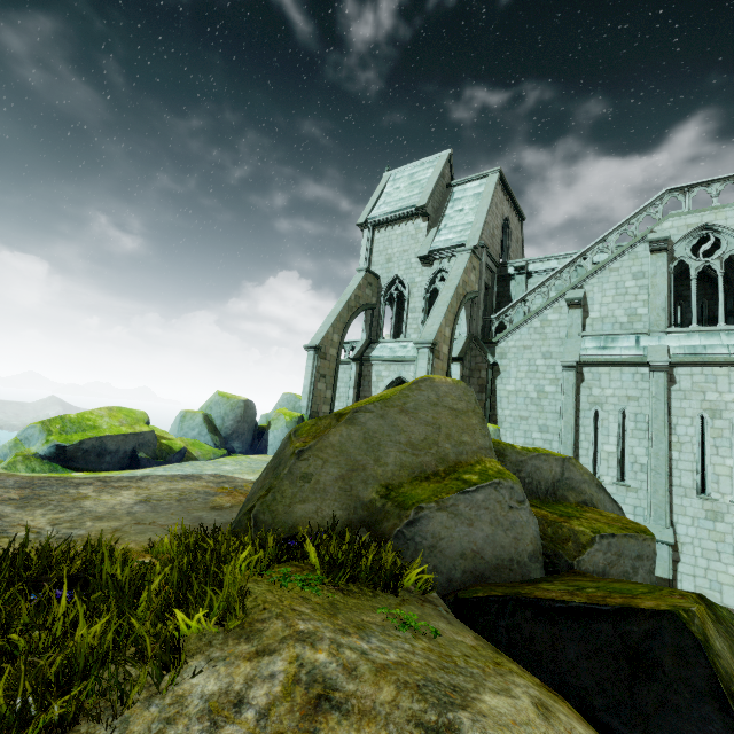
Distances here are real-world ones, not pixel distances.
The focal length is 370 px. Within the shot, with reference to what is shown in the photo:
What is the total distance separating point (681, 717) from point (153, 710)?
144 inches

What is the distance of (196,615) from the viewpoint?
222 cm

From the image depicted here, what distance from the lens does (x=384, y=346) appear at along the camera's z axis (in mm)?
22984

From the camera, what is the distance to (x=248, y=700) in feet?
6.37

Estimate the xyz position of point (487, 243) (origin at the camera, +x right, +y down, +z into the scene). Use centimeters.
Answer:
(735, -749, 2228)

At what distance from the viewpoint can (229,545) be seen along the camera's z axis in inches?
159

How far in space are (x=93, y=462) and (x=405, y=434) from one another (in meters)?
9.27

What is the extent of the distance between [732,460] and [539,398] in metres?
7.01

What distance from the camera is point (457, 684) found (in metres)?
2.25

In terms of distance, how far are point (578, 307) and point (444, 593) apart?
643 inches

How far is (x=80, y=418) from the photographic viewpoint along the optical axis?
36.6 ft

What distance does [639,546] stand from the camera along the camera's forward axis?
6.97 meters

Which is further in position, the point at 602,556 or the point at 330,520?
the point at 602,556

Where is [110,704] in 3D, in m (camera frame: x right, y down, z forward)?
(-1.36, 1.79, 1.94)

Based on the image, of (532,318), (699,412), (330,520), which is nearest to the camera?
(330,520)

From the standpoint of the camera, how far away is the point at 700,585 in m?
12.9

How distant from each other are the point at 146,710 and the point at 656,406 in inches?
688

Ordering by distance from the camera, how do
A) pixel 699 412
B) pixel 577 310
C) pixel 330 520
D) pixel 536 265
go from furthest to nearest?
pixel 536 265 → pixel 577 310 → pixel 699 412 → pixel 330 520

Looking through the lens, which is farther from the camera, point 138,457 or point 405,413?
point 138,457

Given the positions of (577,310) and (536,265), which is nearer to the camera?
(577,310)

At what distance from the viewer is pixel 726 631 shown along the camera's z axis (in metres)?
3.83

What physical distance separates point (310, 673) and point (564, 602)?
276 cm

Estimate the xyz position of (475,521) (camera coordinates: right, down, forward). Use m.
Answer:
(1.72, 2.45, 5.84)
